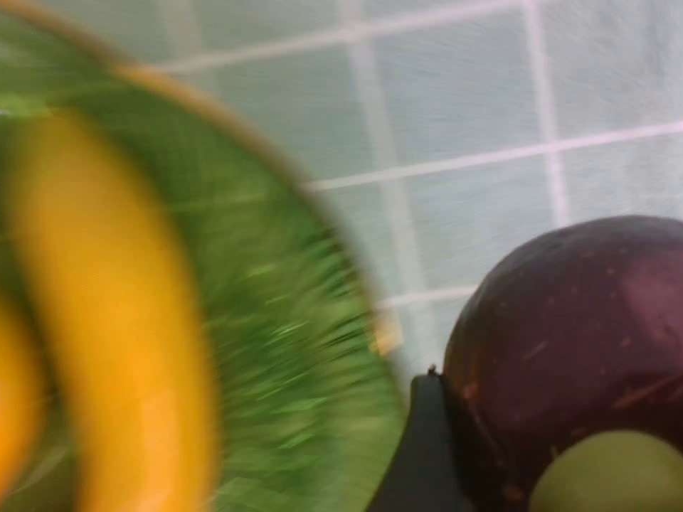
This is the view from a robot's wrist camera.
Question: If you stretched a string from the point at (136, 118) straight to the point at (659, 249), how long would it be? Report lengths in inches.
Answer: 5 inches.

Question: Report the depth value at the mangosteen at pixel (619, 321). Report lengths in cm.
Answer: 9 centimetres.

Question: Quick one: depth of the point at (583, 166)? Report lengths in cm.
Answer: 18 centimetres.

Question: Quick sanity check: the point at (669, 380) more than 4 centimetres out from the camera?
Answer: Yes.

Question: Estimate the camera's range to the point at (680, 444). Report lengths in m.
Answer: 0.08 metres.

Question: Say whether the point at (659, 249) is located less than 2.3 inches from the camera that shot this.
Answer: No.

